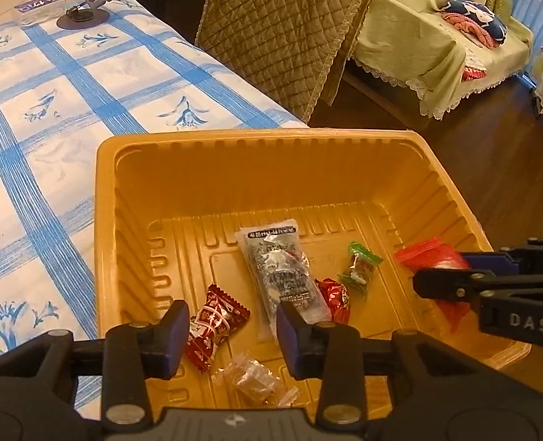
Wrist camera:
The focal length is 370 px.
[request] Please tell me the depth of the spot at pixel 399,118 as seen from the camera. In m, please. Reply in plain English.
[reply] Roughly 1.84 m.
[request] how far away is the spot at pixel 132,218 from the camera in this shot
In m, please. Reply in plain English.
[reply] 0.24 m or so.
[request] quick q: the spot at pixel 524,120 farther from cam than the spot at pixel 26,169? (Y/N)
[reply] Y
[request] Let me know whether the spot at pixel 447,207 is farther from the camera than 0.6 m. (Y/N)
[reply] N
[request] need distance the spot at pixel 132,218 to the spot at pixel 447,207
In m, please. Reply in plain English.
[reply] Roughly 0.25 m in a straight line.
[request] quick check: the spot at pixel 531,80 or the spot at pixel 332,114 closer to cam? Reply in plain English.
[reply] The spot at pixel 332,114 is closer.
